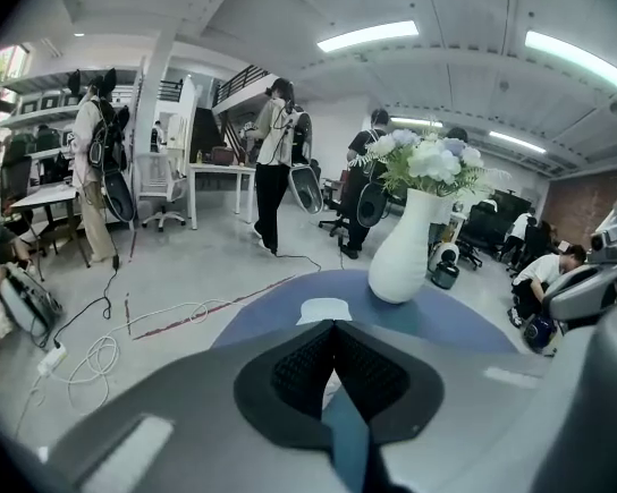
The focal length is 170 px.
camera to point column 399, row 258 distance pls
10 in

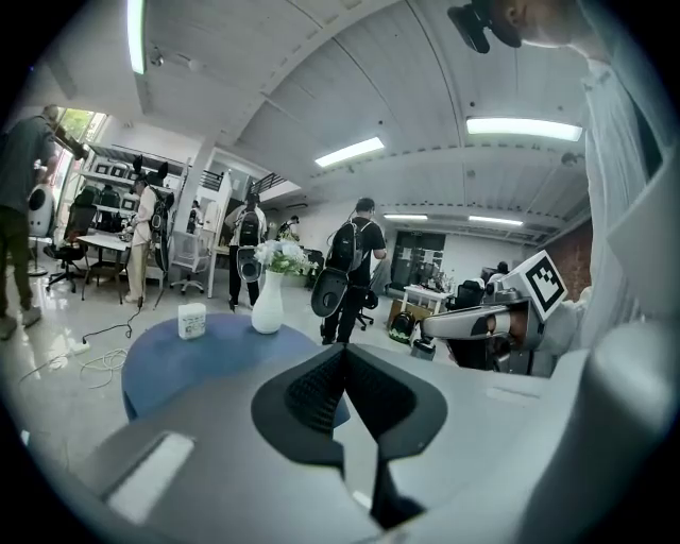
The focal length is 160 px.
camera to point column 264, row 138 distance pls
89 in

